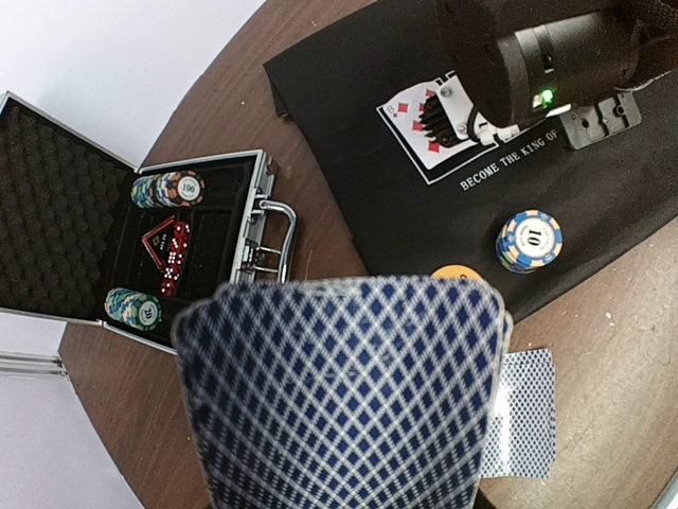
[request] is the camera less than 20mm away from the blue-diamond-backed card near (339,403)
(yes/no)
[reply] no
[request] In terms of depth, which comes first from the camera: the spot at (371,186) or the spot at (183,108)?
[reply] the spot at (371,186)
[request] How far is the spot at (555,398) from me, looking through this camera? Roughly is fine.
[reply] 215mm
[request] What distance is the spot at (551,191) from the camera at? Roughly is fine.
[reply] 244mm
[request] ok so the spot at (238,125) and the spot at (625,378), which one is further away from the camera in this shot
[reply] the spot at (238,125)
